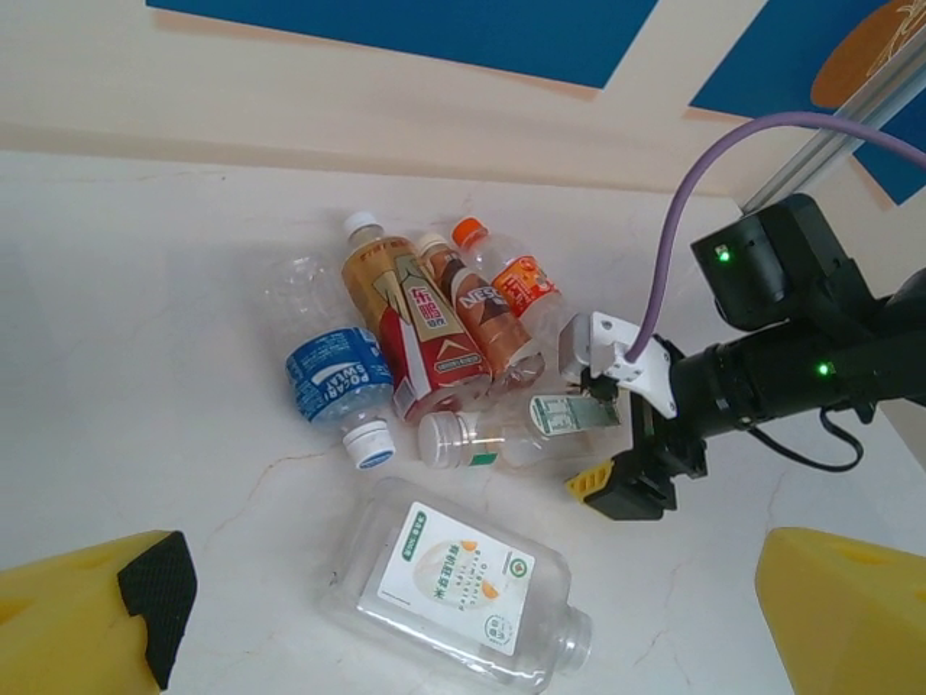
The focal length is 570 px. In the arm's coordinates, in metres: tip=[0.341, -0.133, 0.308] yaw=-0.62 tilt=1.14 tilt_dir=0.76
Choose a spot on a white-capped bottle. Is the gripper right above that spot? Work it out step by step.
White-capped bottle: pixel (339, 375)
Where the gripper would land: below the picture
Offset right in the picture ≈ -0.002 m
Offset up in the picture ≈ 0.183 m
Picture right, in the arm's axes = (cos(yaw), sin(yaw)) = (cos(-0.62), sin(-0.62)) = (0.814, -0.581)
Picture up, in the arm's axes = (-sin(yaw), cos(yaw)) = (0.581, 0.814)
Move = offset right × picture right + offset up × picture up = -0.002 × (0.814, -0.581) + 0.183 × (0.581, 0.814) = (0.105, 0.150) m
Goal = tip + move = (0.341, -0.133) + (0.105, 0.150) = (0.446, 0.017) m
Length of the move = √(0.105² + 0.150²) = 0.183 m
Lined up (within 0.02 m)? 0.183 ≥ 0.02, so no
